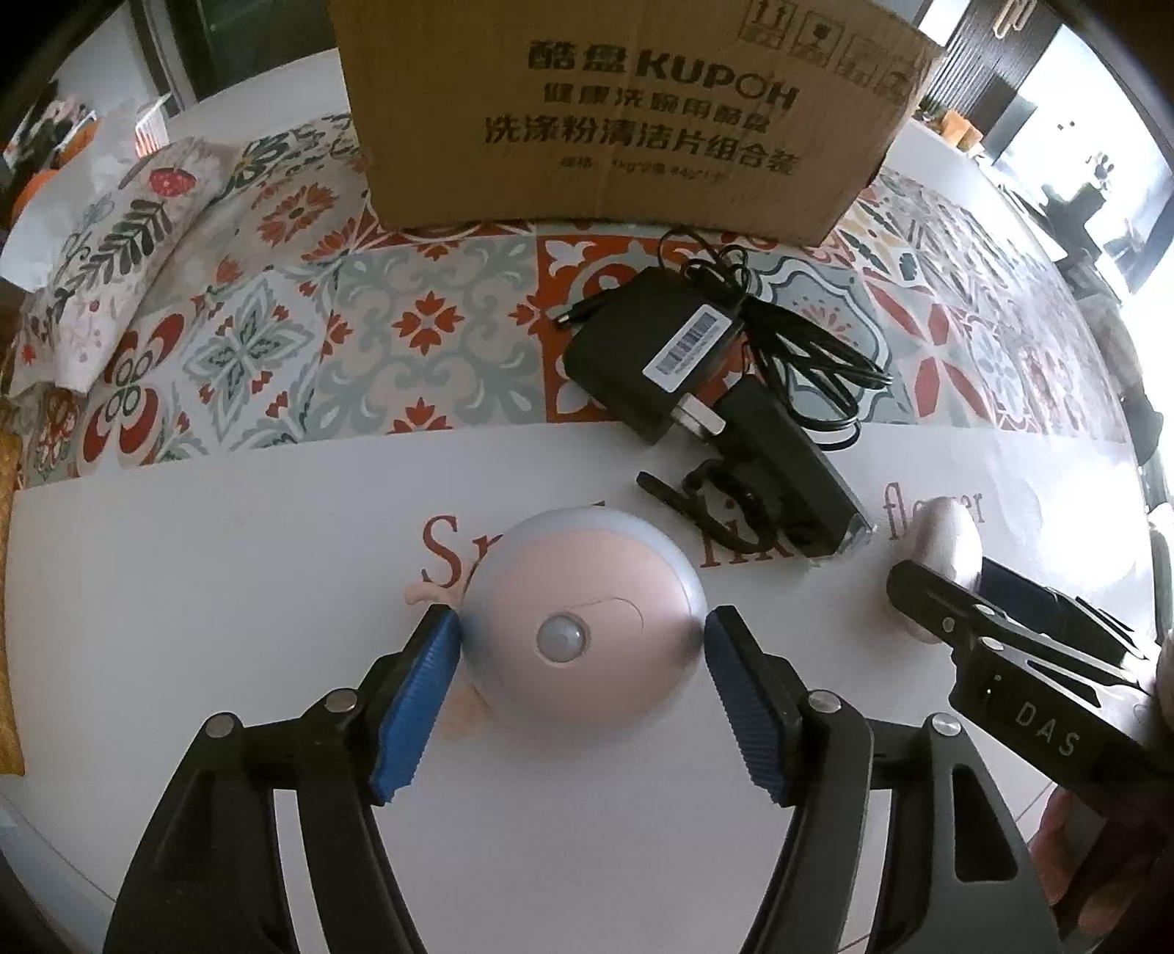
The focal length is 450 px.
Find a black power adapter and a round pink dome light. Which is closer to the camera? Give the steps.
Black power adapter: pixel (654, 353), depth ≈ 13.8 cm
Round pink dome light: pixel (588, 610), depth ≈ 11.1 cm
Depths: 11.1 < 13.8
Closer to the camera: round pink dome light
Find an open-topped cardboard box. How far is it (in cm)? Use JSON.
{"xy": [624, 125], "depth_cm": 13.1}
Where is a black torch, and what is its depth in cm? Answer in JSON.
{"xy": [793, 478], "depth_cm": 13.5}
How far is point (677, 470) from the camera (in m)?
0.159
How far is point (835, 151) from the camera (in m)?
0.131
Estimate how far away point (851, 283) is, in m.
0.202
